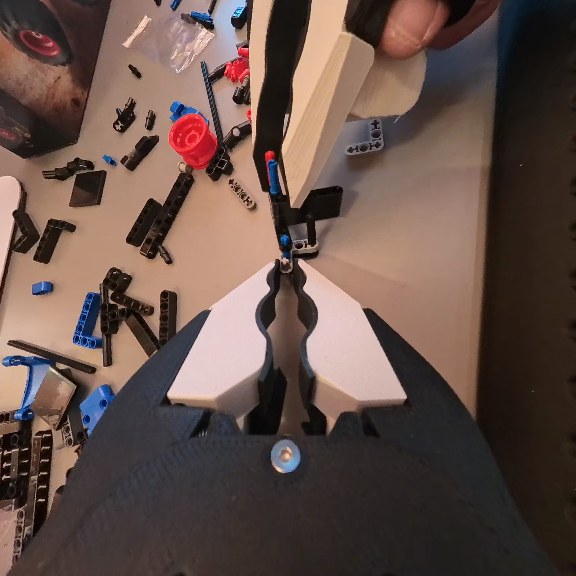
### If I'm looking through this camera, how far away is the small black assembly seen at (282, 218)? Answer in a sentence.
I'd estimate 5.2 inches.

### Between the surface at (385, 233) and the surface at (550, 269), which is further from where the shot was taken? Answer in a sentence.
The surface at (385, 233) is more distant.

### Find the distance between the small black assembly seen at (282, 218) and the surface at (314, 142). Answer in a sentence.
The distance is about 1.7 inches.

### Who's farther from the camera here, the surface at (336, 314) or the surface at (98, 373)? Answer in a sentence.
The surface at (98, 373) is the farther one.

